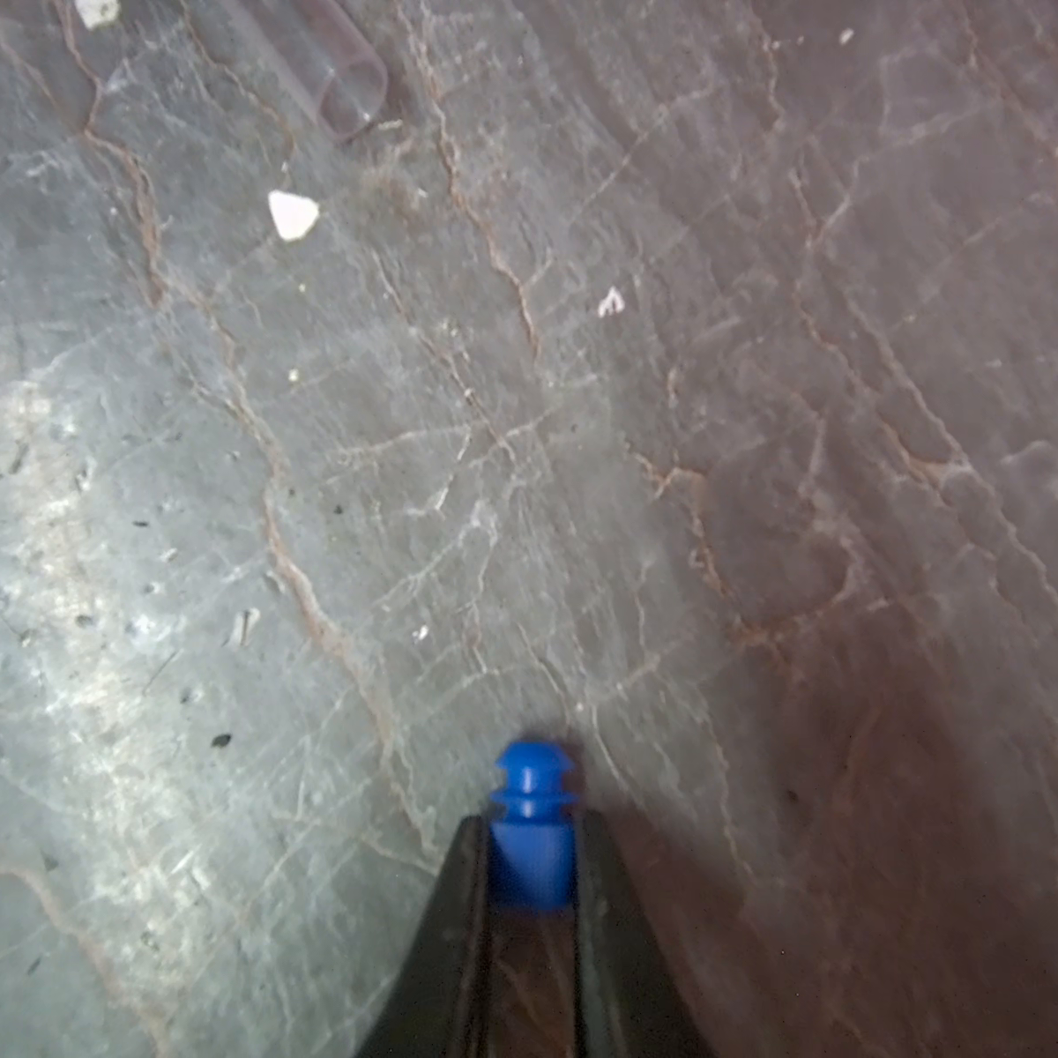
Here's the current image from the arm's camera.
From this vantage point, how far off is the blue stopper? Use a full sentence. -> The blue stopper has a depth from the camera of 3.5 inches.
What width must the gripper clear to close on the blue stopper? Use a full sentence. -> A grasp on the blue stopper requires a jaw opening of about 0.5 inches.
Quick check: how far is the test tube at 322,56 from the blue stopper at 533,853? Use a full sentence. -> The real-world distance between the test tube at 322,56 and the blue stopper at 533,853 is approximately 5.3 inches.
